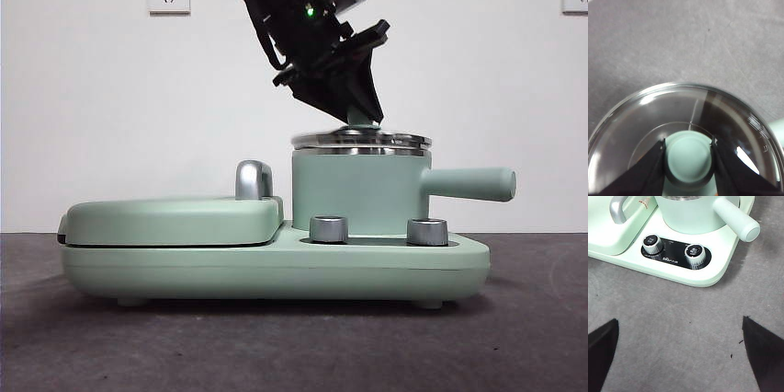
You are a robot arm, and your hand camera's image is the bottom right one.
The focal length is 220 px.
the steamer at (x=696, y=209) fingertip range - 11 in
